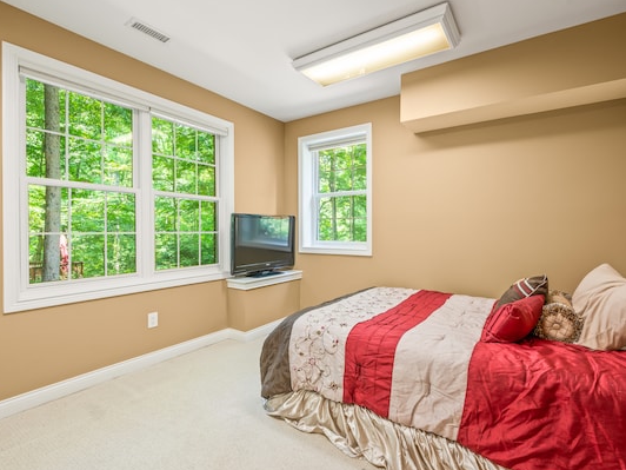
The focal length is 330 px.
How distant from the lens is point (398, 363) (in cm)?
175

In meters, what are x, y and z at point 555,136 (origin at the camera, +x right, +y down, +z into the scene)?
(2.03, -0.83, 2.76)

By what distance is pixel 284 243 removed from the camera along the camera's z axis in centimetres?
408

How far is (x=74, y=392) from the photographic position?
2.40 meters

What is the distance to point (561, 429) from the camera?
1.35m

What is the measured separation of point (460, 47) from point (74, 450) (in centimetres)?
372

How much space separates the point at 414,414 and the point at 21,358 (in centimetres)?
252

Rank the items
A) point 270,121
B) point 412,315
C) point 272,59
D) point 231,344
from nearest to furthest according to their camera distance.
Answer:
point 412,315
point 272,59
point 231,344
point 270,121

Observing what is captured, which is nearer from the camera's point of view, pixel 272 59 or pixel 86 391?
pixel 86 391

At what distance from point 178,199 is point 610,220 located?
12.3ft

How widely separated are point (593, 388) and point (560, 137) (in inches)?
86.6

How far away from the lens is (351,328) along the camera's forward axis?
79.7 inches

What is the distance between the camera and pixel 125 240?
2900 mm

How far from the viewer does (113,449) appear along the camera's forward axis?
179 cm

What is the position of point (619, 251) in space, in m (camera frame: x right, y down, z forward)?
(2.38, 0.13, 2.57)

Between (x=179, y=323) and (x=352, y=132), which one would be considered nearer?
(x=179, y=323)

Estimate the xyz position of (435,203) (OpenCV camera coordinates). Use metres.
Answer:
(1.24, -0.32, 3.33)

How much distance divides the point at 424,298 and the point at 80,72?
326 centimetres

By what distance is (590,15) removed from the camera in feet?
7.41

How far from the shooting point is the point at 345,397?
1893 mm

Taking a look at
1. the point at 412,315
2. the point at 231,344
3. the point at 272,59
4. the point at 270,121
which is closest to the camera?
the point at 412,315

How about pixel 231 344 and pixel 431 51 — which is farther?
pixel 231 344

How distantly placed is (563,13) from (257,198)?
3.16 m
